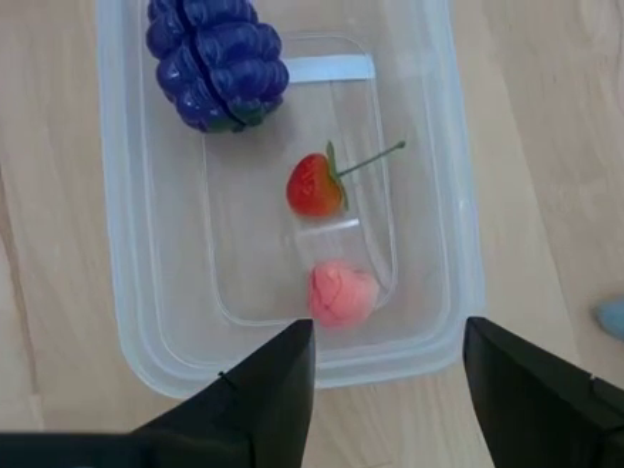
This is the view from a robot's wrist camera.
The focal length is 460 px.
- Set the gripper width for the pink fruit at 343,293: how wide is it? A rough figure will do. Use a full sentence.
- The pink fruit at 343,293 measures 27 mm across.
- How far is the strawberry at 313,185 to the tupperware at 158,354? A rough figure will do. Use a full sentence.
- The Euclidean distance from the strawberry at 313,185 to the tupperware at 158,354 measures 98 mm.
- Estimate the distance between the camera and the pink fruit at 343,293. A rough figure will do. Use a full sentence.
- The pink fruit at 343,293 is at a depth of 180 mm.
